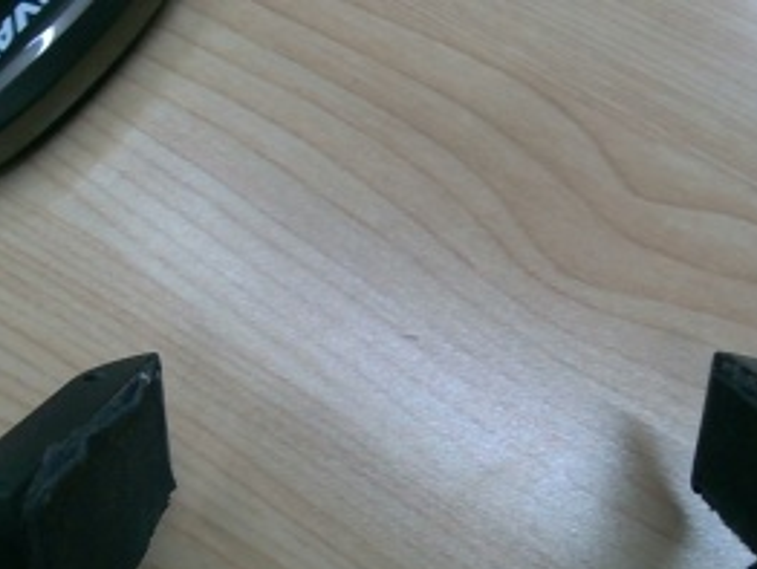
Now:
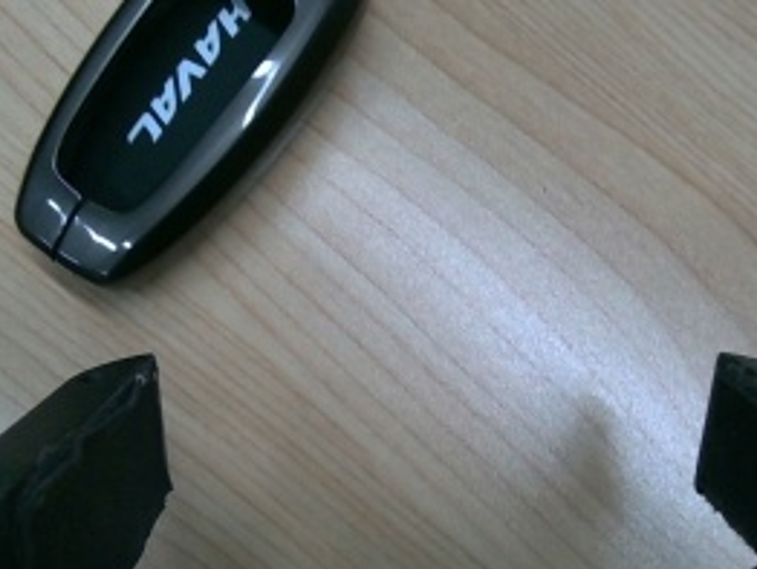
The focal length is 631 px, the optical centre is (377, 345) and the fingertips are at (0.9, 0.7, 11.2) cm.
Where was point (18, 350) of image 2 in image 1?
out of view
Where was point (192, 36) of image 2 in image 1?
out of view
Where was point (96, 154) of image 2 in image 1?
out of view
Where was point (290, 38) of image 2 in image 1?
out of view
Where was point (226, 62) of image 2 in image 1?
out of view
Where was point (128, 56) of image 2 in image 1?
out of view
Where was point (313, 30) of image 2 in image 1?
out of view
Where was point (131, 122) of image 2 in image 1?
out of view
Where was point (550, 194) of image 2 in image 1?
[370, 87]
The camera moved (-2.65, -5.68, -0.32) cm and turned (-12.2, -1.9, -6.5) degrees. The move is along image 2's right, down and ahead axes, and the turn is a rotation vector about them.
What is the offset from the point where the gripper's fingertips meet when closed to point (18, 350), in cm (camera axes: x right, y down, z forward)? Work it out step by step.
In image 1: out of view, so can't triangulate
Estimated depth ≈ 12.7 cm
Right of the camera = (x - centre x) · depth / focal length = (18 - 377) · 12.7 / 631 = -7.2 cm
Down from the camera = (y - centre y) · depth / focal length = (350 - 345) · 12.7 / 631 = 0.1 cm
Offset = (right, down, depth) - fingertips = (-7.2, 0.1, 12.7) - (0.9, 0.7, 11.2) = (-8.1, -0.6, 1.5) cm
If I closed now, would that point be between the fingertips? no
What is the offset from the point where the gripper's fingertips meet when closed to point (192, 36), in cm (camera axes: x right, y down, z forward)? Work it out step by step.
In image 1: out of view, so can't triangulate
Estimated depth ≈ 12.7 cm
Right of the camera = (x - centre x) · depth / focal length = (192 - 377) · 12.7 / 631 = -3.7 cm
Down from the camera = (y - centre y) · depth / focal length = (36 - 345) · 12.7 / 631 = -6.2 cm
Offset = (right, down, depth) - fingertips = (-3.7, -6.2, 12.7) - (0.9, 0.7, 11.2) = (-4.6, -6.9, 1.5) cm
If I closed now, would that point be between the fingertips? no
